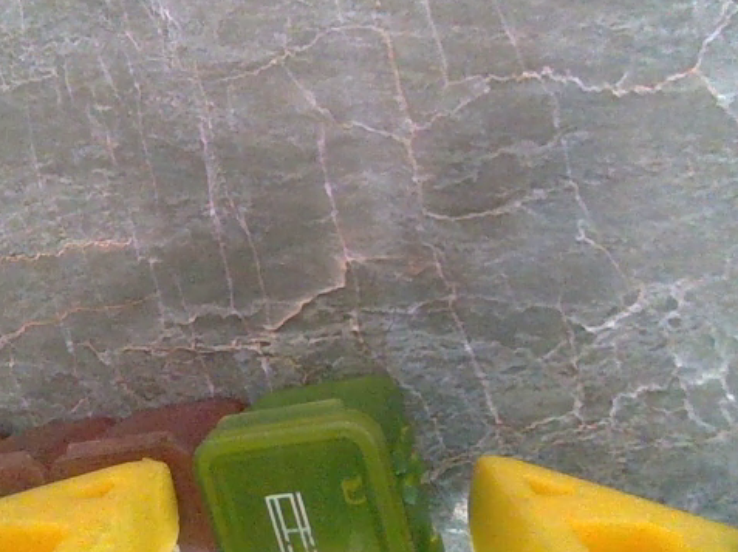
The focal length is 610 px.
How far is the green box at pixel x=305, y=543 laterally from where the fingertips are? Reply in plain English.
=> 0.002 m to the left or so.
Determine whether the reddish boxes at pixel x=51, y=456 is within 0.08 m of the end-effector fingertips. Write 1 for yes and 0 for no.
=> 1
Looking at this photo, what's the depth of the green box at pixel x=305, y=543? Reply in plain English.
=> Approximately 0.083 m.
